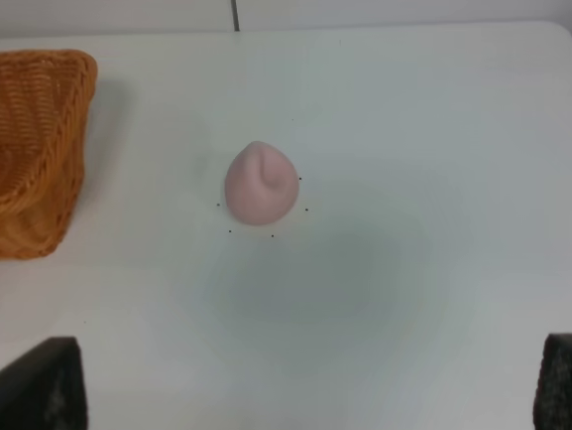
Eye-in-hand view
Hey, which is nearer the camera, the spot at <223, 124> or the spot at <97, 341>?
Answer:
spot at <97, 341>
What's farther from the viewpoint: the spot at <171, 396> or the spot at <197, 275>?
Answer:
spot at <197, 275>
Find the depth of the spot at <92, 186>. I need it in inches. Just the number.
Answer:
20.6
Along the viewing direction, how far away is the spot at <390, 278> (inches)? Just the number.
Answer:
17.8
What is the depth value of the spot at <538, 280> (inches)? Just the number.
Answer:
17.6
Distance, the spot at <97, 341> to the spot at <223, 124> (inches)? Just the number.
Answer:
9.6
